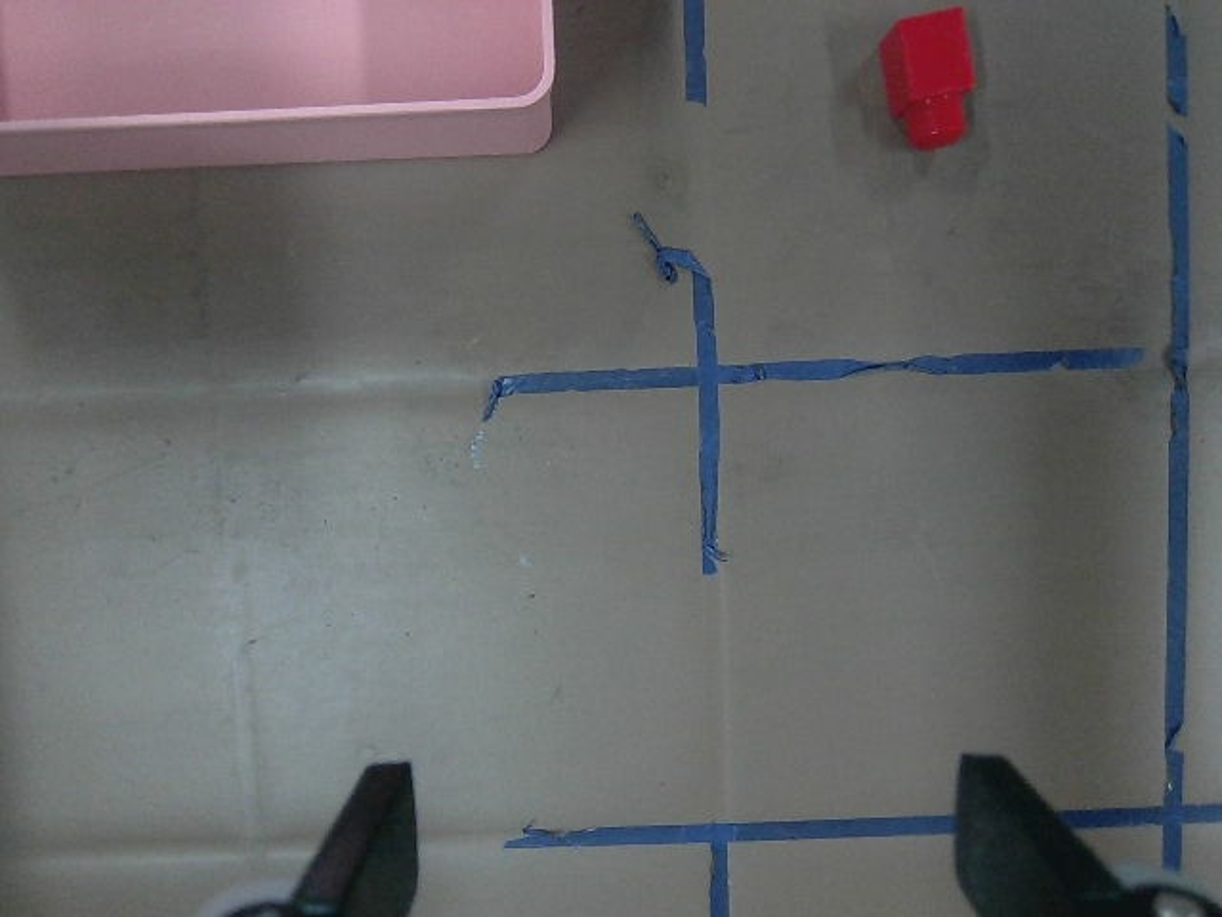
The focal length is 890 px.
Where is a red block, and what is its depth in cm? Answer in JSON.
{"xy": [927, 48], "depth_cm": 40.6}
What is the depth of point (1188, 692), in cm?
46.0
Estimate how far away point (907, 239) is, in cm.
44.4
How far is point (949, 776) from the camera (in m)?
0.47
